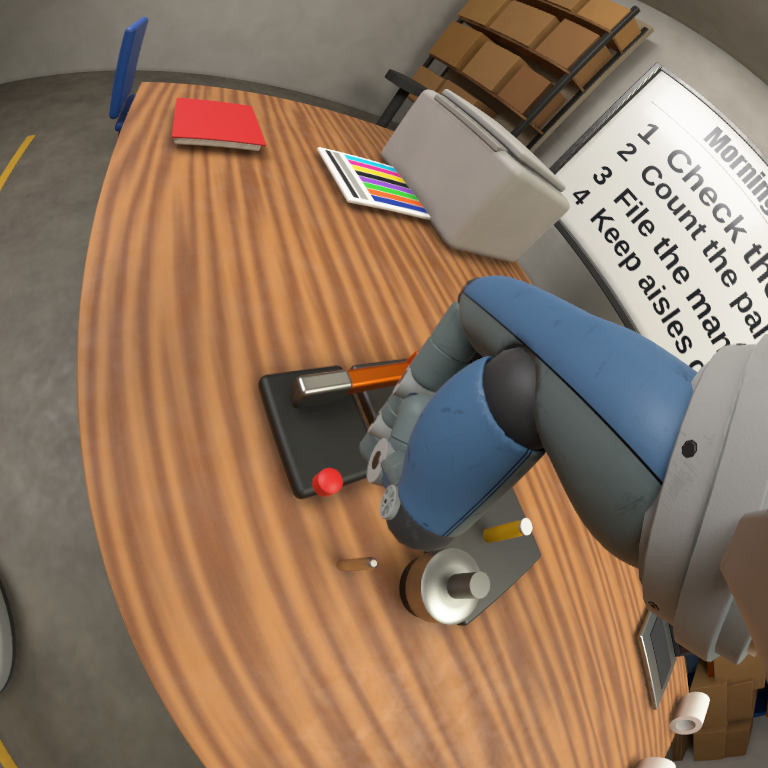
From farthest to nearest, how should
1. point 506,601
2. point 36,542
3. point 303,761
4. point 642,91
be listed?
point 642,91
point 36,542
point 506,601
point 303,761

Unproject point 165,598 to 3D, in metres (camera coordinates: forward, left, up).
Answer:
(0.285, 0.246, -0.242)

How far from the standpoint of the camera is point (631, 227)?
155.4 centimetres

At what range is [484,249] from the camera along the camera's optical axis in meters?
1.036

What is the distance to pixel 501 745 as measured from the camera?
343mm

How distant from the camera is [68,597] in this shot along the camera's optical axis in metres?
0.582

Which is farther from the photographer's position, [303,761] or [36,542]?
[36,542]

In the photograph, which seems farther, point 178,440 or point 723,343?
point 723,343

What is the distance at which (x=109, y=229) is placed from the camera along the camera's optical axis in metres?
0.446

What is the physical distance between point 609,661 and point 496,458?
95.8 centimetres

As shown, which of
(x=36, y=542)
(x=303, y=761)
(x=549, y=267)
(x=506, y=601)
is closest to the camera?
(x=303, y=761)

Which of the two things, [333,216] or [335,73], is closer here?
[333,216]

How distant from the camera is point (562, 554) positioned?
0.630 m

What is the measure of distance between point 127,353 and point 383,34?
16.049 ft

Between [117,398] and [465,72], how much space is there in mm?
4146

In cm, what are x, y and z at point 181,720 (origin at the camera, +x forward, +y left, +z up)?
(21.0, 22.9, -38.0)

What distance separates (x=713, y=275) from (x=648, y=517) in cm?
217.3

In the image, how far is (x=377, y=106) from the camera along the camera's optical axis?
382.3 cm

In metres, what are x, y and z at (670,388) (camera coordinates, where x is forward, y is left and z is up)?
(0.064, -0.069, -0.001)

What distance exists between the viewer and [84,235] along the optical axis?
1.102 m

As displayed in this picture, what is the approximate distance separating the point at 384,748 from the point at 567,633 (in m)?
0.458

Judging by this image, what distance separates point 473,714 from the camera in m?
0.365

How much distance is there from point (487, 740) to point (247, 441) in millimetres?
636
